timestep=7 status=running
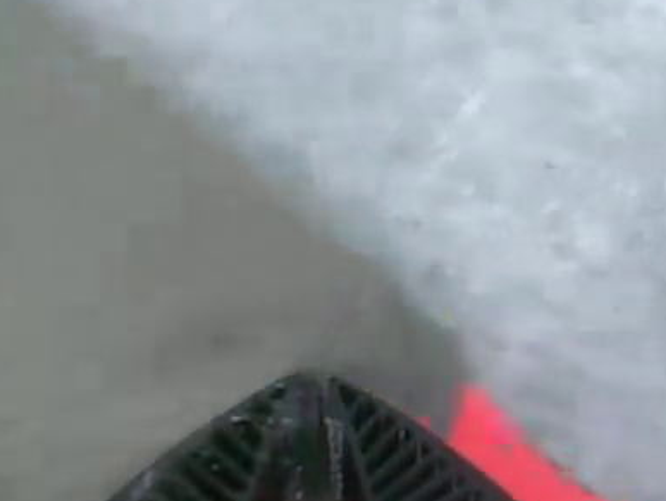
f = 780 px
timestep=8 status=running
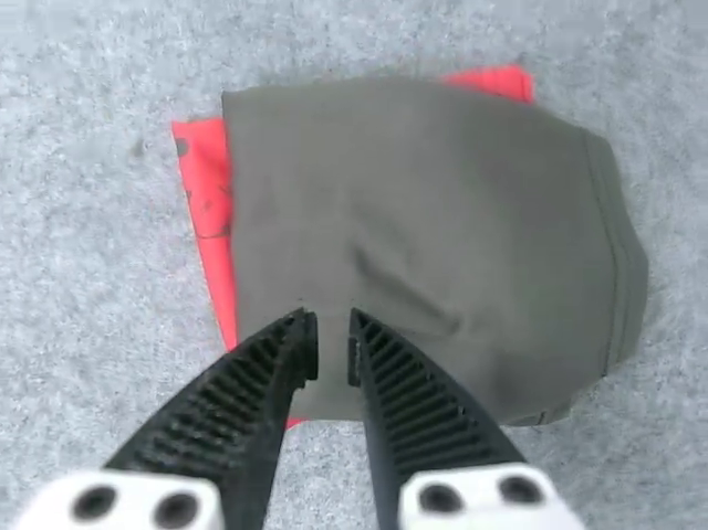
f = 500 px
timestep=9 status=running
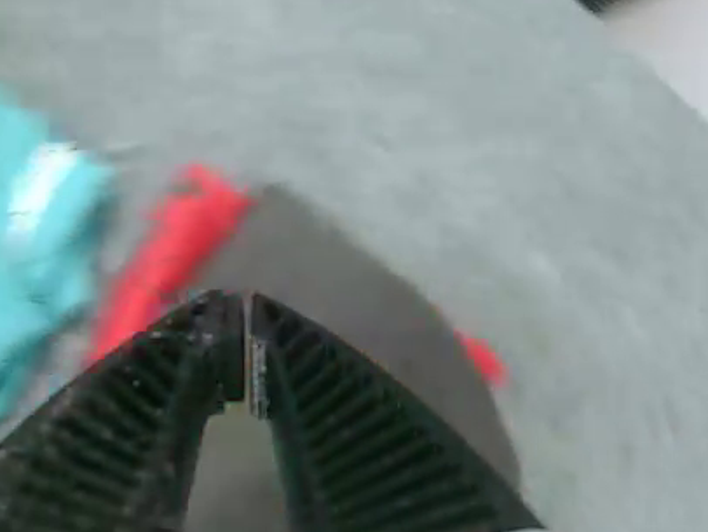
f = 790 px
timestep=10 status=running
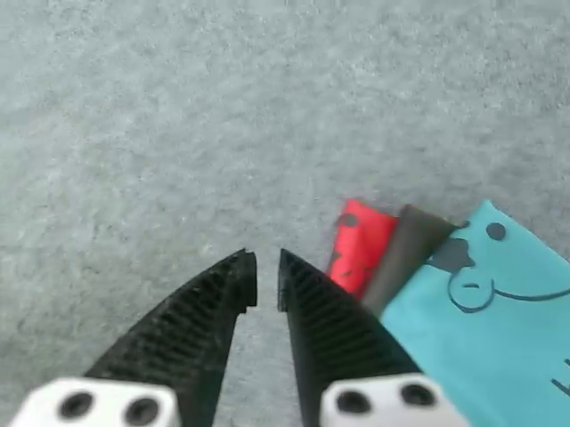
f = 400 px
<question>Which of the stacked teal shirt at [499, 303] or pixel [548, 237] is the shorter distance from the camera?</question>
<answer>The stacked teal shirt at [499, 303].</answer>
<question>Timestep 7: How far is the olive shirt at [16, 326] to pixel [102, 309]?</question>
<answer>1.5 cm.</answer>
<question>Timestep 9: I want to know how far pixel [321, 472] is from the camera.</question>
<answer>9.5 cm.</answer>
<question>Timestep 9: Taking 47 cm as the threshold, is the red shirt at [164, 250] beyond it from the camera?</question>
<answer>No.</answer>
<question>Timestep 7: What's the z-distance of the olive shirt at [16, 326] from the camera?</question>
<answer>13.9 cm.</answer>
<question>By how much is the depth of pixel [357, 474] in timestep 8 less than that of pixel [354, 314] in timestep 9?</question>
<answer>5.4 cm.</answer>
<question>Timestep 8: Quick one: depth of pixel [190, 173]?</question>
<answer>23.7 cm.</answer>
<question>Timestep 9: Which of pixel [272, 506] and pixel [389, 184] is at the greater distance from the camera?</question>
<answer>Pixel [389, 184].</answer>
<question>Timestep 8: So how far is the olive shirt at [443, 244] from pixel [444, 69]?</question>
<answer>8.8 cm.</answer>
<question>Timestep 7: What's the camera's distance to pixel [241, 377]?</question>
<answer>14.5 cm.</answer>
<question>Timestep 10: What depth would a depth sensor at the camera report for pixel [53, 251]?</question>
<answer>24.6 cm.</answer>
